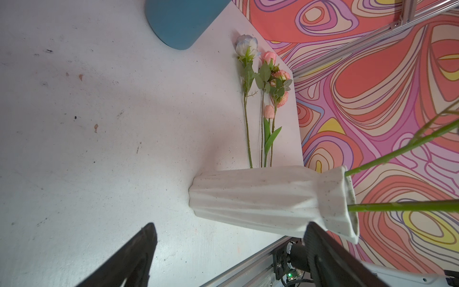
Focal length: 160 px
- If a laser dot intended for the blue vase at column 179, row 19 fell on the toppled white vase at column 271, row 199, would the dot be off to the left or right of where it should be?
= right
- If you cut the photo vertically between the blue vase at column 179, row 19 and the toppled white vase at column 271, row 199, would the toppled white vase at column 271, row 199 be on the left-hand piece?
= no
